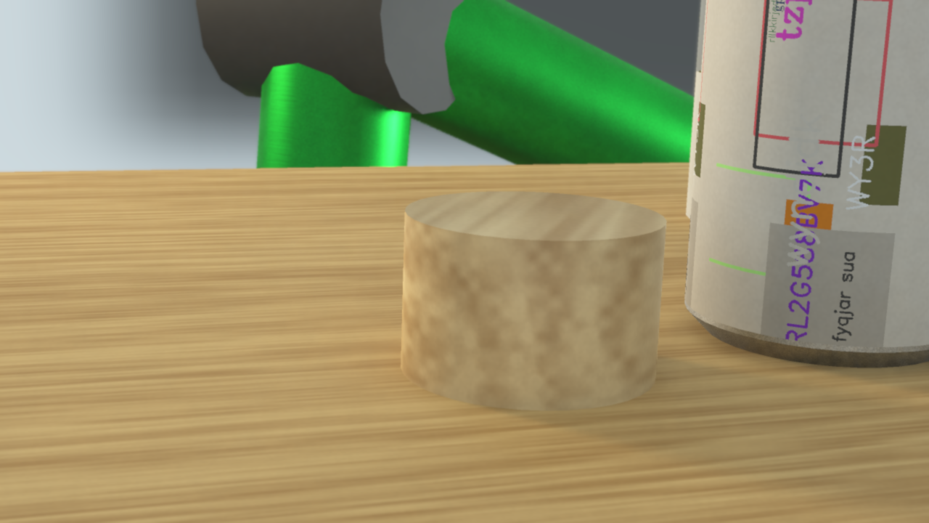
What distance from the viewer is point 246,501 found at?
0.563 ft

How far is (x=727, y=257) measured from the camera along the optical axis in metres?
0.243

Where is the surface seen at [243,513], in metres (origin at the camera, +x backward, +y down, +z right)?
(-0.168, 0.031, -0.027)

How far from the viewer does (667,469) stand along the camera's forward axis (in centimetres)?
18.8

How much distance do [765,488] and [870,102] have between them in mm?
76

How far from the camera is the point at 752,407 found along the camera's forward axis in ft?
0.706

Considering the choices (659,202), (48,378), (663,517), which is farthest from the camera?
(659,202)

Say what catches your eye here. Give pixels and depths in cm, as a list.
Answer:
- cylinder (531,298): 20.6 cm

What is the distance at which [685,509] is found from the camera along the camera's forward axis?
6.85 inches

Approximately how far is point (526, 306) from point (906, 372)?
7.6 centimetres

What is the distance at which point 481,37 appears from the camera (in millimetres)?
563

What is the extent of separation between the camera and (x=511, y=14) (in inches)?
22.72

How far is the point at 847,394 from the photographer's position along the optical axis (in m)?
0.223

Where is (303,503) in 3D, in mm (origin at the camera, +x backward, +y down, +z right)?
(-172, 31, -20)

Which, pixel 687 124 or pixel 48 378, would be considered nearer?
pixel 48 378

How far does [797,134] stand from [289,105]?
343 millimetres

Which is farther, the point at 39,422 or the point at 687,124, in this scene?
the point at 687,124

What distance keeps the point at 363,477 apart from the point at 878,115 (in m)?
0.107
